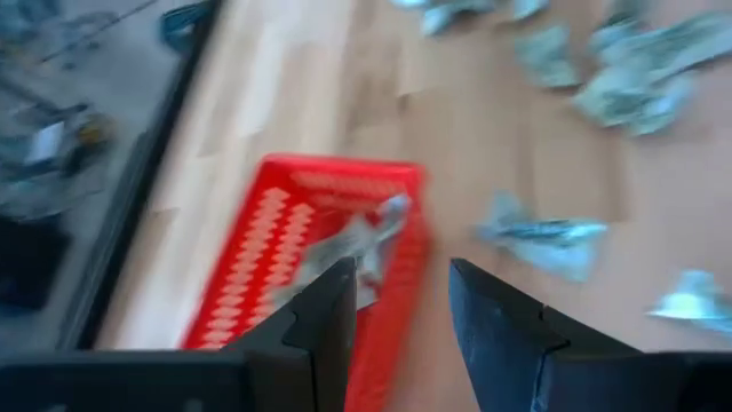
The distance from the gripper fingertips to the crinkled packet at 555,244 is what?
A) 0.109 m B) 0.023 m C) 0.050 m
A
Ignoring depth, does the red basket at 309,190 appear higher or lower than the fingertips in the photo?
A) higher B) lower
A
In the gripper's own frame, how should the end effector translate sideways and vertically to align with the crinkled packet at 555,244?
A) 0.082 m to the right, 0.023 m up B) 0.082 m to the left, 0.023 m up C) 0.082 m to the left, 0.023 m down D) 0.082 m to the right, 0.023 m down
D
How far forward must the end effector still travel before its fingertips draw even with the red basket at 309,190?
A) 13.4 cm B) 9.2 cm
A
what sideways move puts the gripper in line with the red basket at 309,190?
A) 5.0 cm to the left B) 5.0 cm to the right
A
